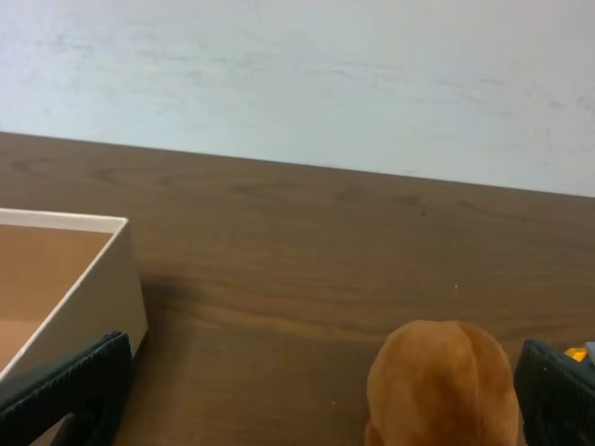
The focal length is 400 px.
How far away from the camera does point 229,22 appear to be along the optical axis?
1.733 ft

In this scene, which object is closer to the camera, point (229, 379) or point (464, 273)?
point (229, 379)

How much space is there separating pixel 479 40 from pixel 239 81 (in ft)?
1.054

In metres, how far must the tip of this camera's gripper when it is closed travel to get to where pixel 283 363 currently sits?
0.215

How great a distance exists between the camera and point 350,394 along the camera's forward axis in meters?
0.278

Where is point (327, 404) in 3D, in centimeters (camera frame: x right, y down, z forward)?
(2.1, 12.3, 27.1)

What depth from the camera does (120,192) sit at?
1.656 ft

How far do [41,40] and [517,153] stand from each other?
2.273 ft

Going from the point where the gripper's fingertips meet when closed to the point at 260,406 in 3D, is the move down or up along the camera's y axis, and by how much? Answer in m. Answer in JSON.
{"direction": "down", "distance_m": 0.088}

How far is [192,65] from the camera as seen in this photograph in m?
0.562

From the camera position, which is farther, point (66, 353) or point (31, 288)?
point (31, 288)

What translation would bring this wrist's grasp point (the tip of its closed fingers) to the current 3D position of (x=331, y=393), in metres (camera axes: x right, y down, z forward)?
(0.019, 0.084, 0.184)

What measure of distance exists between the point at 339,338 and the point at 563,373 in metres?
0.256

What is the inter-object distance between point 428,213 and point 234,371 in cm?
32.6

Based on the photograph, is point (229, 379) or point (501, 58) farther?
point (501, 58)

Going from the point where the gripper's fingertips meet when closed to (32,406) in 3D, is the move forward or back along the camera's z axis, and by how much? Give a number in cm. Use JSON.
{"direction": "back", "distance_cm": 2.7}

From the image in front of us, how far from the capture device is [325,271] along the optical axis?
394 mm

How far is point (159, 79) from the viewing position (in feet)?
1.902

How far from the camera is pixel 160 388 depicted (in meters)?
0.277

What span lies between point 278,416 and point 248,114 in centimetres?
43.6

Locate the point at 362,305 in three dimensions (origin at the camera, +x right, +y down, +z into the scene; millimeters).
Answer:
(58, 73, 356)

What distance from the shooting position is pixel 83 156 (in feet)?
1.941

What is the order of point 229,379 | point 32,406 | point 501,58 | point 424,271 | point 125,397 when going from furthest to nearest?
point 501,58 → point 424,271 → point 229,379 → point 125,397 → point 32,406

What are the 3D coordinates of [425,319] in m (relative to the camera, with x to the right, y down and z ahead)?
(0.112, 0.083, 0.344)

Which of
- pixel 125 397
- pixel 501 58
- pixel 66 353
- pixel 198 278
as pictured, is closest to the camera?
pixel 125 397

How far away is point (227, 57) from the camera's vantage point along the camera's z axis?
55.1 cm

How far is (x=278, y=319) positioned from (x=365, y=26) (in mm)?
388
